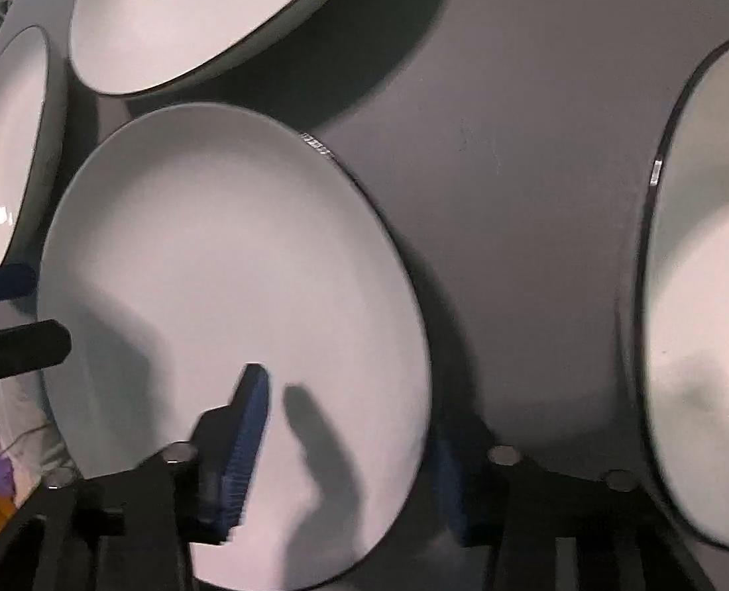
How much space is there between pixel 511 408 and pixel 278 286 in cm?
10.4

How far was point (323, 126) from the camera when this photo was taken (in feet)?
0.524

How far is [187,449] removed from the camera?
0.255 ft

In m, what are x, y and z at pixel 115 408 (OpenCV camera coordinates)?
(-0.136, 0.064, 0.189)

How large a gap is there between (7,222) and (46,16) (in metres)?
0.227

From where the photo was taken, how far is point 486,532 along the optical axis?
68 mm

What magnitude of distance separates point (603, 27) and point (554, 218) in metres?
0.087

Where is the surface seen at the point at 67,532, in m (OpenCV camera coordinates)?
(-0.053, 0.044, 0.050)

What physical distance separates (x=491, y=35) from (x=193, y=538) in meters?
0.188

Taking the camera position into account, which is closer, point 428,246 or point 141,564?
point 141,564

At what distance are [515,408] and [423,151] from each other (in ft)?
0.350

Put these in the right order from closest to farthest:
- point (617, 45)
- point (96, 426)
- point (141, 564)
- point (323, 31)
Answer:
point (141, 564) < point (617, 45) < point (323, 31) < point (96, 426)

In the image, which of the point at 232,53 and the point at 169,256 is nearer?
the point at 232,53

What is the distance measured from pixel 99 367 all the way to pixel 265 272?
0.410ft

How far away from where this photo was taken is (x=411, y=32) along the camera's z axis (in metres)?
0.143

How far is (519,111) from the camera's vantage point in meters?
0.136

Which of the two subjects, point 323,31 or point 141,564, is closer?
point 141,564

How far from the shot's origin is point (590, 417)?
0.137 metres

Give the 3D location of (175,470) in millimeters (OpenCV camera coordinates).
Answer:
(-38, 36, 71)

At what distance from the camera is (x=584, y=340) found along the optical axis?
0.450 ft

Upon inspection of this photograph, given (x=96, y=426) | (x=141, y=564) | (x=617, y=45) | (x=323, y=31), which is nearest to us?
(x=141, y=564)

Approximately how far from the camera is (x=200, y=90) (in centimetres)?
17.7

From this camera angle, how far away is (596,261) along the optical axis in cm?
13.4
